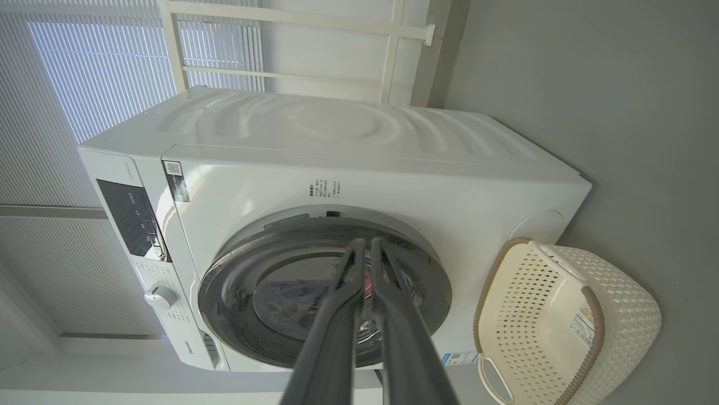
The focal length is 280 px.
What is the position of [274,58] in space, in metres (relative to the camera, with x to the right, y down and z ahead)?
(-0.320, -0.554, 1.039)

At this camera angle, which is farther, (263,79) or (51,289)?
(51,289)

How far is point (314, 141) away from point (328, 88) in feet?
2.450

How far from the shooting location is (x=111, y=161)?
374 mm

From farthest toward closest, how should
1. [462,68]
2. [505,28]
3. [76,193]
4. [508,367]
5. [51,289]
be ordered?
[51,289]
[76,193]
[462,68]
[505,28]
[508,367]

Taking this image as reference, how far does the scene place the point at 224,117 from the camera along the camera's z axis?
51.4cm

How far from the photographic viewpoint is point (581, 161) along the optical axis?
0.501m

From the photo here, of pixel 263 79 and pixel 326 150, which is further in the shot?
pixel 263 79

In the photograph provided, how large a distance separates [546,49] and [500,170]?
35.6 centimetres

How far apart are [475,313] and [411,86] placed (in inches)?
36.58

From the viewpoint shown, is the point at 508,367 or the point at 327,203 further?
the point at 508,367

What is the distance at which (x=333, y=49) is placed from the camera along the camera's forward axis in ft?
3.435

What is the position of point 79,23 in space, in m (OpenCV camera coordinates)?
(-0.901, -0.583, 0.829)

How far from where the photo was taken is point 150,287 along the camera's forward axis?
0.507 m

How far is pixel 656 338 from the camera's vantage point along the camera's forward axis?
1.190ft

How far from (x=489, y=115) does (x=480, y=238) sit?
460 millimetres

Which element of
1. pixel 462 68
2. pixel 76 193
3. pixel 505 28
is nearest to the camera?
pixel 505 28

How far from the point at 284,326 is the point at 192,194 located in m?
0.354

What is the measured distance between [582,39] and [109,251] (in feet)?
6.410

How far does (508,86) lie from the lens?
2.360 ft

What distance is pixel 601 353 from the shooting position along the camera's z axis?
325 mm

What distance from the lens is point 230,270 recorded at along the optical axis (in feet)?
1.414

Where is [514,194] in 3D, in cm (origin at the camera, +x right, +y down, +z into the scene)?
(25.8, -1.5, 45.1)
